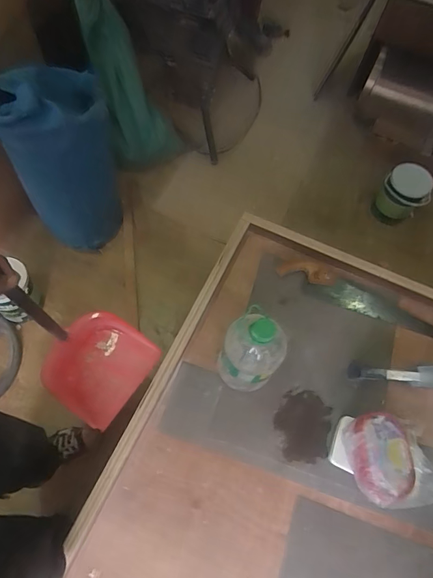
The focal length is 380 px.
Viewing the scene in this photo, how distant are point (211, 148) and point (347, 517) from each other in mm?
1599

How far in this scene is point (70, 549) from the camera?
0.81m

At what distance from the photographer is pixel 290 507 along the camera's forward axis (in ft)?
3.09

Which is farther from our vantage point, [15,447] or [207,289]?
[207,289]

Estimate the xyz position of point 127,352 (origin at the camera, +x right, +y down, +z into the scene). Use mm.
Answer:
(-255, 180, 1070)

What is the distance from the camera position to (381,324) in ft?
3.98

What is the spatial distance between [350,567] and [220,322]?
0.68 metres

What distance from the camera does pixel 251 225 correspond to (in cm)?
127.9

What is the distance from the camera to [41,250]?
1.57 m

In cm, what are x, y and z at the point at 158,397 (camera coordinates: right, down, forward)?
(-15.9, 29.3, 102.0)

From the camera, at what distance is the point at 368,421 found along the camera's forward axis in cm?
95.3

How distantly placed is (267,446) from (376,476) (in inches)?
10.25

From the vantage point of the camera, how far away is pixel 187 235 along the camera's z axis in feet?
5.54

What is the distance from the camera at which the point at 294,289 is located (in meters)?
1.23

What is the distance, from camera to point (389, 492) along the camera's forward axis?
87.7cm

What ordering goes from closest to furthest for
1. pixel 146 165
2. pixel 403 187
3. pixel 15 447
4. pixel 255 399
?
pixel 15 447 → pixel 255 399 → pixel 403 187 → pixel 146 165

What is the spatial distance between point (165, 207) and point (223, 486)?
1182mm

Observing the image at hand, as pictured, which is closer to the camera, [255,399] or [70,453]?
[255,399]

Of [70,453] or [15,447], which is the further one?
[70,453]

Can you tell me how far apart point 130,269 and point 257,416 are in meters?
0.89

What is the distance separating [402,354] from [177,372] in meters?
0.67

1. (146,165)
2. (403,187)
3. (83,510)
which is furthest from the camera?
(146,165)

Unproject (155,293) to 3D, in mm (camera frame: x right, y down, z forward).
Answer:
(-256, 19, 1590)
